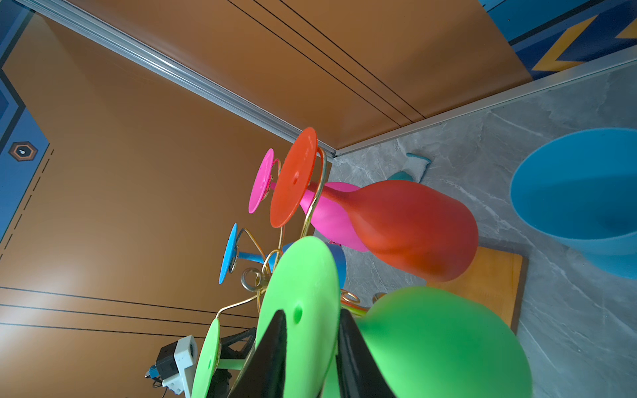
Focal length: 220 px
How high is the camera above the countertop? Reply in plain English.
The lens's height over the countertop is 40.2 centimeters.
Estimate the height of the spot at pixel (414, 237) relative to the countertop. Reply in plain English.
Measured up from the countertop, the spot at pixel (414, 237) is at 24.2 centimeters.
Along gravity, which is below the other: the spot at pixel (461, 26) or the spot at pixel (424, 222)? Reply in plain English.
Of the spot at pixel (461, 26) and the spot at pixel (424, 222), the spot at pixel (461, 26) is lower.
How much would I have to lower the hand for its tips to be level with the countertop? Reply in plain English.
The tool tip's height over the countertop is 34.5 centimeters.
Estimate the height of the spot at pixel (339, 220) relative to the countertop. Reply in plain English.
The spot at pixel (339, 220) is 24.5 centimeters above the countertop.
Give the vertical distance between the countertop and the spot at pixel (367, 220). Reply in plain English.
The spot at pixel (367, 220) is 27.5 centimeters above the countertop.
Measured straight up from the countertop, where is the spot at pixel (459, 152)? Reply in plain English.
Relative to the countertop, the height of the spot at pixel (459, 152) is 0.0 centimeters.
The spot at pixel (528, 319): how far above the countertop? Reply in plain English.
The spot at pixel (528, 319) is 0.0 centimeters above the countertop.
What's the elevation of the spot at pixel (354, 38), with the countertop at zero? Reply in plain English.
Relative to the countertop, the height of the spot at pixel (354, 38) is 24.7 centimeters.
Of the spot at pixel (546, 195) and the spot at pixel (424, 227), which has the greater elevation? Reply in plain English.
The one that's higher is the spot at pixel (424, 227).
